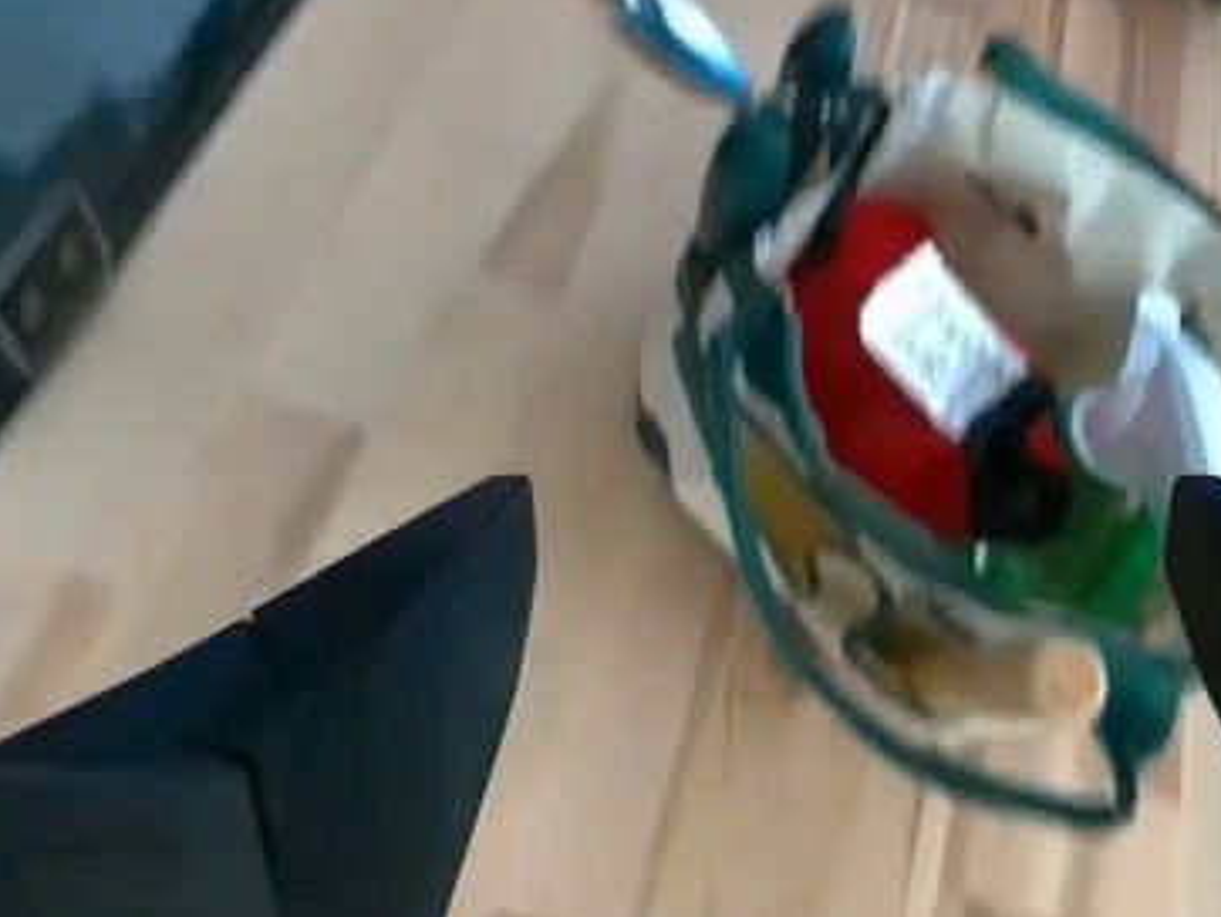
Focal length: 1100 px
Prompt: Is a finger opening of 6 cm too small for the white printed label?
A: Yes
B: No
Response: B

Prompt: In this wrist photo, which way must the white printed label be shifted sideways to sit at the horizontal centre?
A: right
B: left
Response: B

